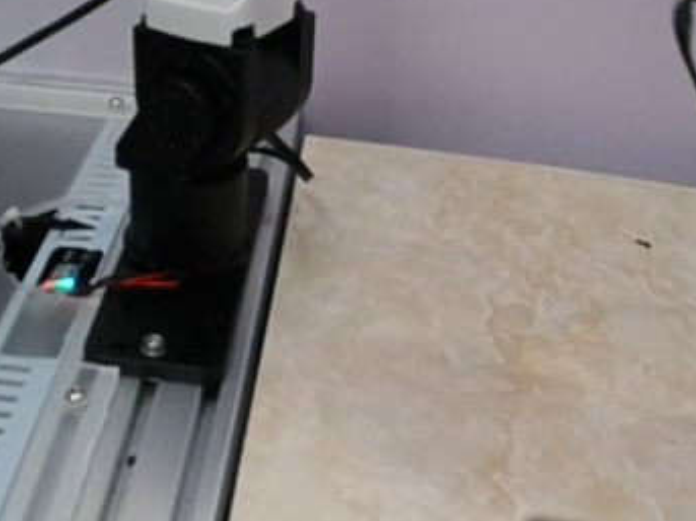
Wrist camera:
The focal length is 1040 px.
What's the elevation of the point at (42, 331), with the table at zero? 0.0 cm
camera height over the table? 33.0 cm
